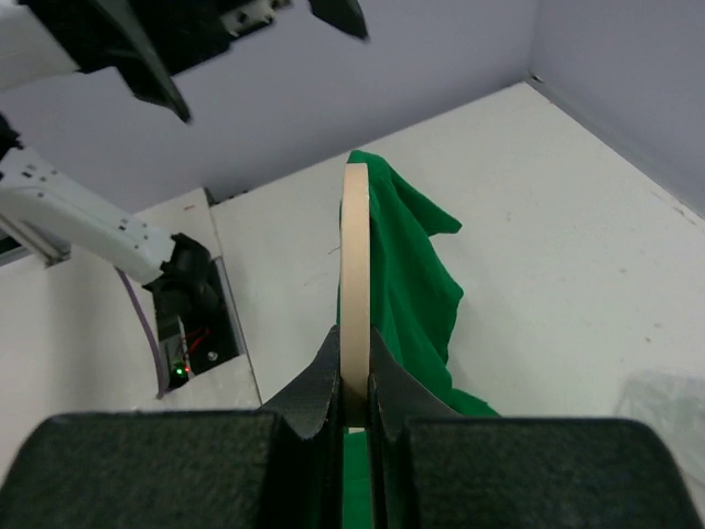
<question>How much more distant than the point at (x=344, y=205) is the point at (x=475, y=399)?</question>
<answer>416 millimeters</answer>
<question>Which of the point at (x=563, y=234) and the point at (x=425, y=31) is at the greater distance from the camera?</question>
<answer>the point at (x=425, y=31)</answer>
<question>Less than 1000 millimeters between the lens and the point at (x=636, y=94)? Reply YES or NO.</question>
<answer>YES</answer>
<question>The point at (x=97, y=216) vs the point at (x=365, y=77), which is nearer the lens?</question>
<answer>the point at (x=97, y=216)</answer>
